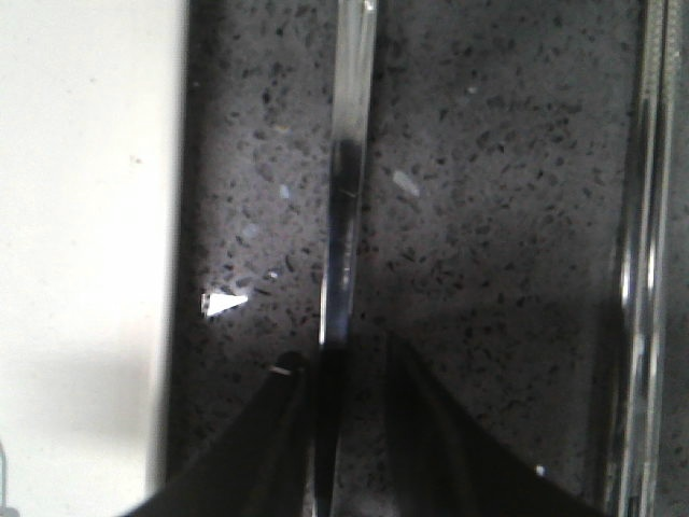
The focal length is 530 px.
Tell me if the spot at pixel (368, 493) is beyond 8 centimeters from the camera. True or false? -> true
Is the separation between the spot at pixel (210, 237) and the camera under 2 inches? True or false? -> false
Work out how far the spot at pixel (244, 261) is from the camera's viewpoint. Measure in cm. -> 12.3
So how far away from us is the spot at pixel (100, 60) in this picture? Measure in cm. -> 11.6
